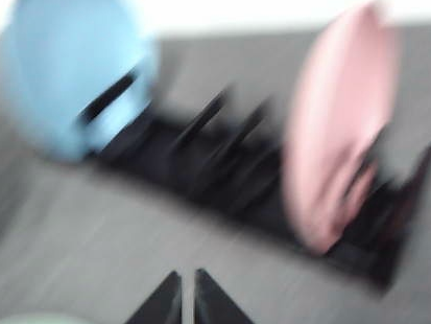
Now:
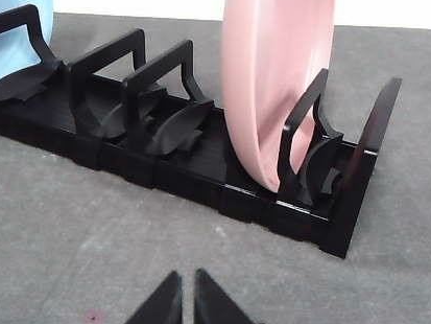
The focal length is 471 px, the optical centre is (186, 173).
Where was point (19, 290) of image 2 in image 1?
hidden
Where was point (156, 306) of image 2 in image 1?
on the gripper
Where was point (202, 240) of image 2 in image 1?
[277, 277]
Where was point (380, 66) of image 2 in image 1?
out of view
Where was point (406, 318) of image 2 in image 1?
out of view
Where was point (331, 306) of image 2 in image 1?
out of view
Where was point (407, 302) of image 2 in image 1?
out of view
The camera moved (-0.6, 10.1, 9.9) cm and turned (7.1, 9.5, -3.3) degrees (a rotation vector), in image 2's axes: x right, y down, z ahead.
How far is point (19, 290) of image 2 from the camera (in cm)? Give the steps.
Same point in image 1: hidden, so can't triangulate
Estimated depth ≈ 26.4 cm
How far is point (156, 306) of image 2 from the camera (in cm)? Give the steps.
Same point in image 1: it moves with the camera, so can't triangulate
Estimated depth ≈ 10.1 cm
